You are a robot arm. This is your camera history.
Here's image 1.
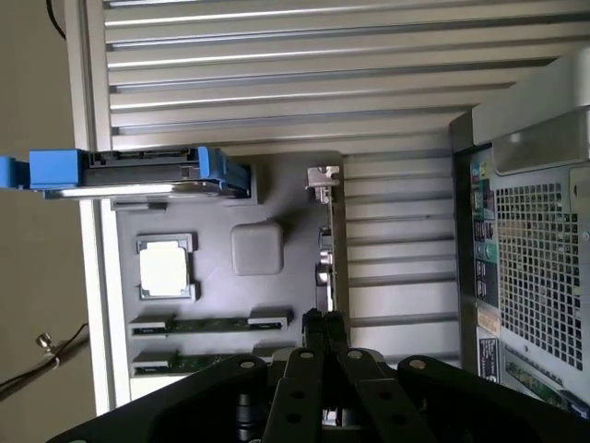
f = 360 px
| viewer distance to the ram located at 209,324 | 13.5 in. |
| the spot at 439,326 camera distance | 13.6 in. |
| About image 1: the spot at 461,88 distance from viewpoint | 13.2 in. |
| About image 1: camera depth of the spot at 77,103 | 13.5 in. |
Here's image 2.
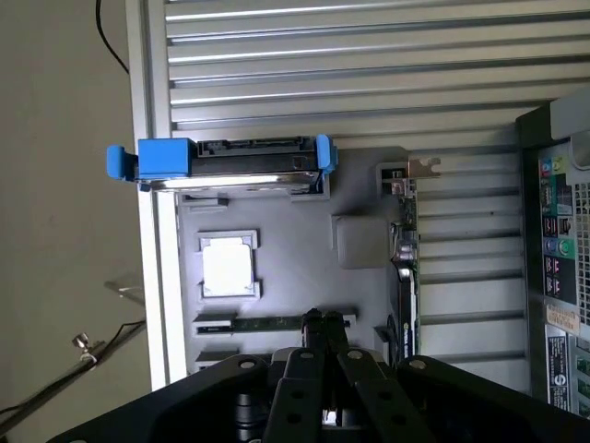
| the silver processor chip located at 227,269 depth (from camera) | 12.7 in. |
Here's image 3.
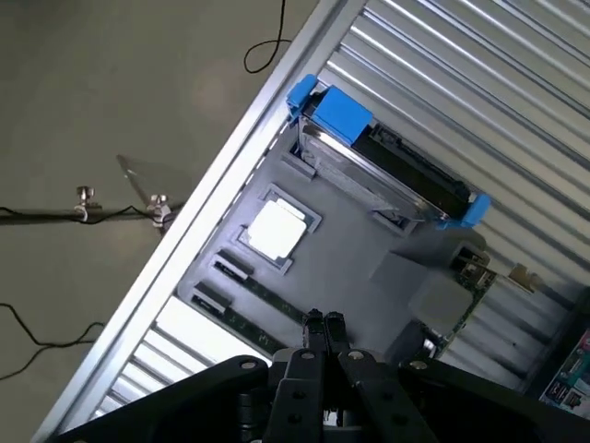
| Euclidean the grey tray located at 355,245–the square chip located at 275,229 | 3.0 in. |
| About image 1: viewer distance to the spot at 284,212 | 13.3 in. |
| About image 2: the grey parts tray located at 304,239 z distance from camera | 13.2 in. |
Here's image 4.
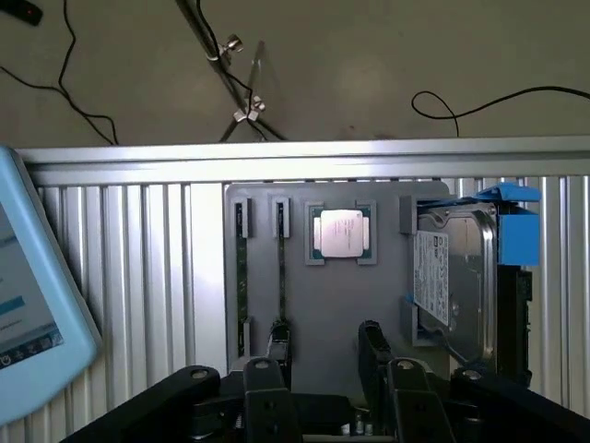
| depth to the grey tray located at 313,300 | 13.2 in. |
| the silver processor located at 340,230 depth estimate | 12.6 in. |
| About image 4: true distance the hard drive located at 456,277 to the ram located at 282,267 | 6.2 in. |
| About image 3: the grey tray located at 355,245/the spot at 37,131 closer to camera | The grey tray located at 355,245. |
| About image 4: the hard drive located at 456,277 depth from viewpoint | 8.9 in. |
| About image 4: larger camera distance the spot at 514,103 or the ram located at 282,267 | The spot at 514,103. |
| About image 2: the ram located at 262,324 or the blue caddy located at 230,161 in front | The blue caddy. |
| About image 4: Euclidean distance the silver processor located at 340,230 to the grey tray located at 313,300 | 2.8 in. |
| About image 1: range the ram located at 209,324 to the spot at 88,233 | 5.7 in. |
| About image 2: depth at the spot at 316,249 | 13.2 in. |
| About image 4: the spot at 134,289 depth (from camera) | 13.6 in. |
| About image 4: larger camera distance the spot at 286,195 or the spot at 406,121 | The spot at 406,121. |
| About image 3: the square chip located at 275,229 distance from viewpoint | 12.7 in. |
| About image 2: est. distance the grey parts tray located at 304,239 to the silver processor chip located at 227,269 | 3.0 in. |
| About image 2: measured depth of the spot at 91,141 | 46.6 in. |
